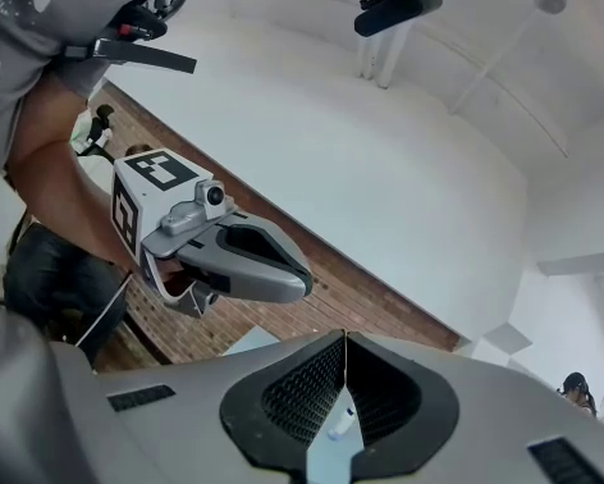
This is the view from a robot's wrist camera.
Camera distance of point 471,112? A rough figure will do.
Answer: Roughly 43 inches.
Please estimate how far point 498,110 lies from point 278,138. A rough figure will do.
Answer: Roughly 72 inches.
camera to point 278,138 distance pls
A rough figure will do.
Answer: Roughly 48 inches.
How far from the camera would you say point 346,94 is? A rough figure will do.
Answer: Roughly 50 inches.
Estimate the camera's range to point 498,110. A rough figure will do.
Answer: Roughly 35 inches.
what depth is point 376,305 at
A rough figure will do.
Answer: Roughly 46 inches.
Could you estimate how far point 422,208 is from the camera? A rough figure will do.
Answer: Roughly 43 inches.
